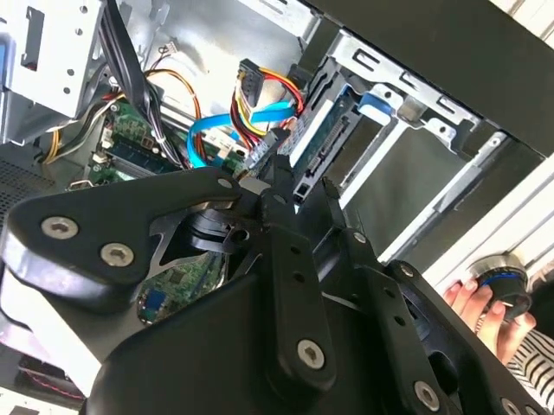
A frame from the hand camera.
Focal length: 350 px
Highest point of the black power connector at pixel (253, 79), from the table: 13.4 cm
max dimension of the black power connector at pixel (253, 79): 2.4 cm
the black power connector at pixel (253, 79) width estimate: 1.3 cm
